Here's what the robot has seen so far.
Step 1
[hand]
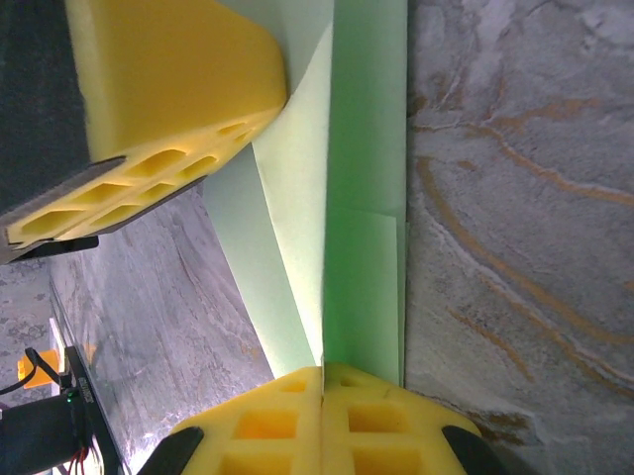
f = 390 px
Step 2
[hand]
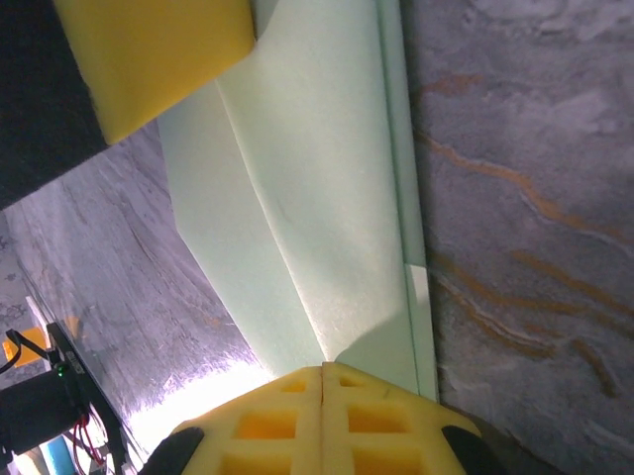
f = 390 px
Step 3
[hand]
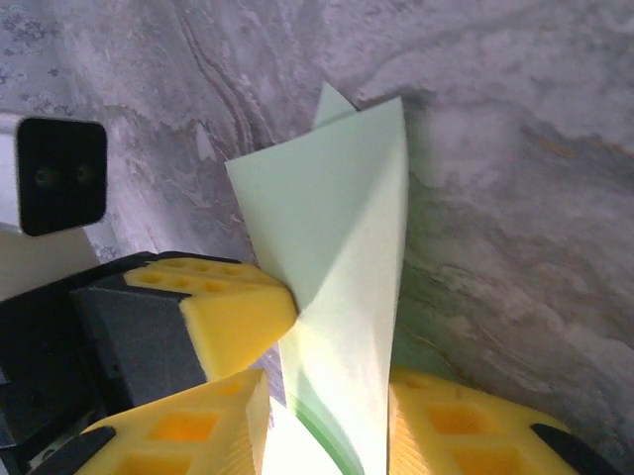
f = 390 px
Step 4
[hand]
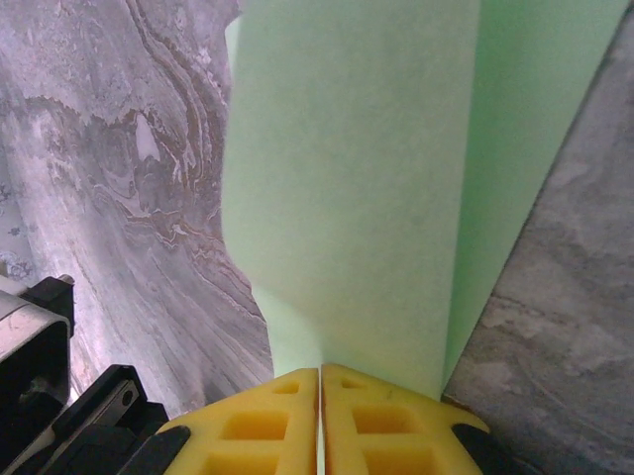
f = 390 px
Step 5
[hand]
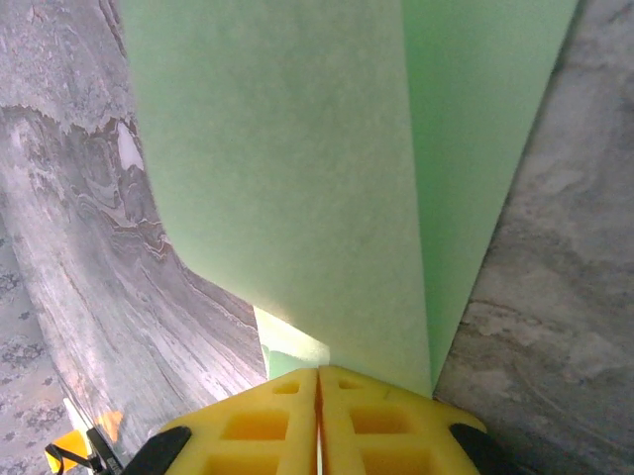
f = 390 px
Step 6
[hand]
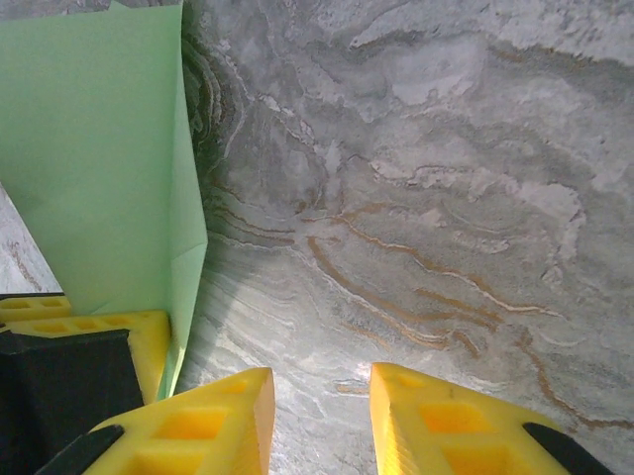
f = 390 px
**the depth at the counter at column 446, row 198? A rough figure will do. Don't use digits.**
Ten centimetres.

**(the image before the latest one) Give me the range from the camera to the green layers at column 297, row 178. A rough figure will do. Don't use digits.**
Eight centimetres.

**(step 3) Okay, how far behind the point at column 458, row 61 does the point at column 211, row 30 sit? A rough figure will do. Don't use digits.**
Seven centimetres.

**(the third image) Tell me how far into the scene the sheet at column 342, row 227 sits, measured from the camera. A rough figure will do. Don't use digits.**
Eleven centimetres.

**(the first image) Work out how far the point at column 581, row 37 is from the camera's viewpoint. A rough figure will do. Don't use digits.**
Six centimetres.

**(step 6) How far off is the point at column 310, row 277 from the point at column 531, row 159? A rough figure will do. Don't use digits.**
Seven centimetres.

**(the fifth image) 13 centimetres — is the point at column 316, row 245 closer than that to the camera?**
Yes.

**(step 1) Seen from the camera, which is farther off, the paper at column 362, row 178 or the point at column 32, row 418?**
The point at column 32, row 418.

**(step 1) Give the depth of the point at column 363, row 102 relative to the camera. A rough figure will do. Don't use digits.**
Nine centimetres.

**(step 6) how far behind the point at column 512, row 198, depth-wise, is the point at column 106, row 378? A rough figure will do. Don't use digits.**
Five centimetres.

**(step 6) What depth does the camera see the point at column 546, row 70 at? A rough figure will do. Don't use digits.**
Eight centimetres.

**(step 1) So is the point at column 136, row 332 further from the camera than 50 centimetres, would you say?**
No.

